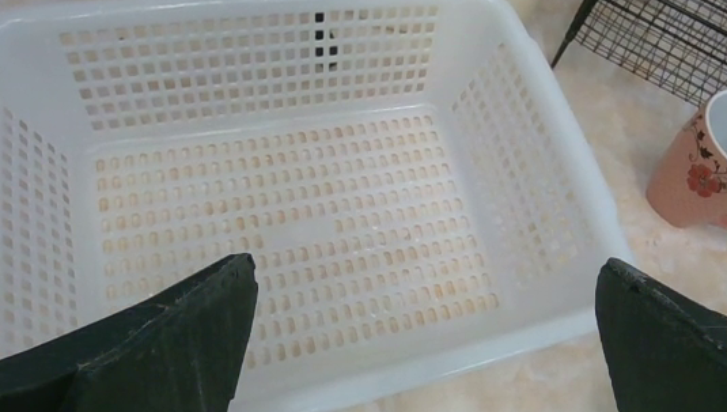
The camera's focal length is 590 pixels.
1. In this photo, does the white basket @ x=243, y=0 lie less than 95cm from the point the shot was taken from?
Yes
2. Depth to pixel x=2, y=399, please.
The depth of pixel x=2, y=399 is 6.6cm.
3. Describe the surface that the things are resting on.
They are on a light beige surface with a faint mottled, marble-like pattern.
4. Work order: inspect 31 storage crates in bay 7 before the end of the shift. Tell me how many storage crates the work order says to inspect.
The work order says to inspect 31 storage crates.
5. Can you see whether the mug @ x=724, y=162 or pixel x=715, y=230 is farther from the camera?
In terms of distance to the camera, between the mug @ x=724, y=162 and pixel x=715, y=230 the larger belongs to pixel x=715, y=230.
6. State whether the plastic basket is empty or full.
Empty
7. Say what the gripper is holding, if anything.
The gripper is not holding anything between its fingers.
